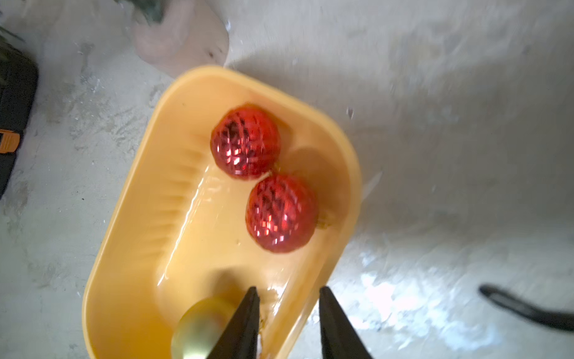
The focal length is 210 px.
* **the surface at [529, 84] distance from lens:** 14.2 cm.
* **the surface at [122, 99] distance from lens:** 26.9 cm.
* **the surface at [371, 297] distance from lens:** 16.6 cm.
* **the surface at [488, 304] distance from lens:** 14.3 cm.
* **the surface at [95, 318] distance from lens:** 17.6 cm.
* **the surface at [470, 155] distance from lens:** 15.0 cm.
